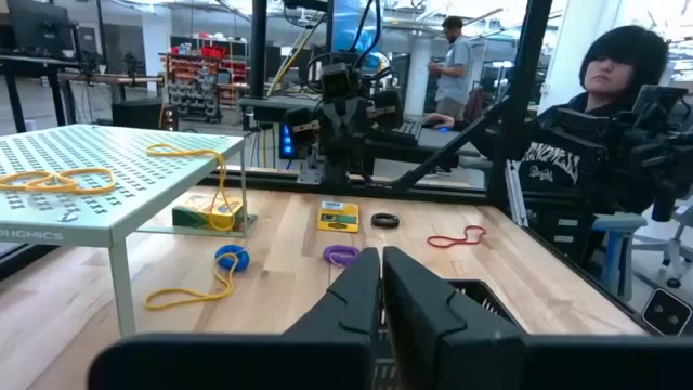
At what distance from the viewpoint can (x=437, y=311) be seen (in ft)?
0.22

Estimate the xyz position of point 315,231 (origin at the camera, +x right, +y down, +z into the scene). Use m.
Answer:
(-0.057, 0.055, 0.588)

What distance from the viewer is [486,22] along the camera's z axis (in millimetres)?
3687

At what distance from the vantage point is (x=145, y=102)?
402.0 cm

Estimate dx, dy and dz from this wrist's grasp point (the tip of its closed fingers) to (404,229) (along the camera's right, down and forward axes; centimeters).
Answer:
(8.8, 3.6, 52.2)

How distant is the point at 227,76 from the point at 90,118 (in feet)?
5.55

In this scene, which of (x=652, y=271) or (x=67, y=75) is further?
(x=67, y=75)

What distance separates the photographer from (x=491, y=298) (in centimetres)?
34.6

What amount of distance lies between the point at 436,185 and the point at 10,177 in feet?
2.45

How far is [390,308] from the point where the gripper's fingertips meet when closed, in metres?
0.02

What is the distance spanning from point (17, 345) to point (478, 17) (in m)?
4.22

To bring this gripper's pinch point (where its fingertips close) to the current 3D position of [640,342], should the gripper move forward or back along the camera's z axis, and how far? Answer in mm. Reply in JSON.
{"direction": "back", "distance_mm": 74}

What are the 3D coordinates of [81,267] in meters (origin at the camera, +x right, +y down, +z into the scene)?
(-0.327, 0.084, 0.423)

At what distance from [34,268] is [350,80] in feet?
1.62

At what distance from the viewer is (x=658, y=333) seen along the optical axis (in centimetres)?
38.4

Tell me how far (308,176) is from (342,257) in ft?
1.15

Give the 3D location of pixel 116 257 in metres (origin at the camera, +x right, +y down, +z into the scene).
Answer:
(-0.137, 0.035, 0.205)

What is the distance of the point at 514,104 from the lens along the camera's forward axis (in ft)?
2.42

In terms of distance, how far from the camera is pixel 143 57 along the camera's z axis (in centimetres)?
406.5

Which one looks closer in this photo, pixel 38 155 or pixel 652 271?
pixel 38 155

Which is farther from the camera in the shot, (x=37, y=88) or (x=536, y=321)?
(x=37, y=88)

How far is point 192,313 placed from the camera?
0.36 m

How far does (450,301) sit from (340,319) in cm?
2.3

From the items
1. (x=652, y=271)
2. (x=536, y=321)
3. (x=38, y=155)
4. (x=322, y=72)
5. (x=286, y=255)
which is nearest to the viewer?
(x=38, y=155)

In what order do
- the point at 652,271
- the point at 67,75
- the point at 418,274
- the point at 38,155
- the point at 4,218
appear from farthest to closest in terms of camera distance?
the point at 67,75
the point at 652,271
the point at 38,155
the point at 4,218
the point at 418,274

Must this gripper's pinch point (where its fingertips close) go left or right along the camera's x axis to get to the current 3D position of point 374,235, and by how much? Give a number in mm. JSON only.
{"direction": "right", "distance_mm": 31}

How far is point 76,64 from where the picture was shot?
3786mm
